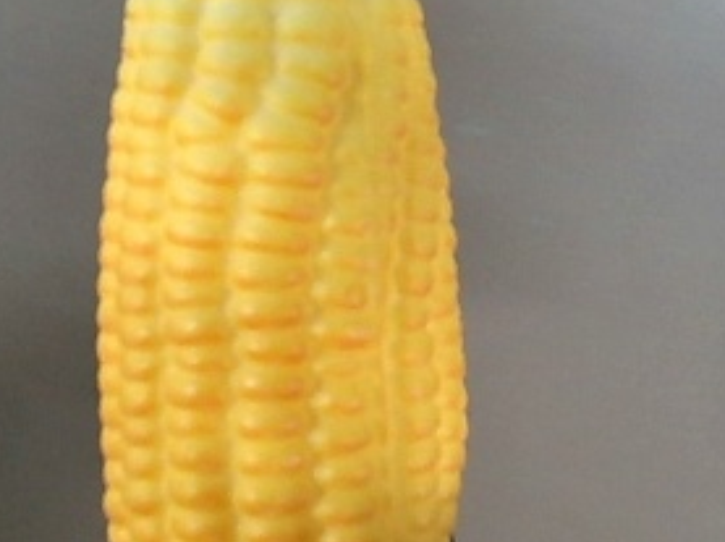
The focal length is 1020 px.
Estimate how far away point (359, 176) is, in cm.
11.6
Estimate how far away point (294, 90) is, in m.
0.113
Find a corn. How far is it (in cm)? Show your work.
Pixel: (278, 323)
Endpoints: (100, 250), (454, 250)
Apparent size = 454 - 100 = 354 px
Physical size ≈ 4.3 cm
Distance from the camera = focal length · physical size / apparent size = 1020 · 4.3 / 354 = 12.4 cm
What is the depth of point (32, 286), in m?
0.337
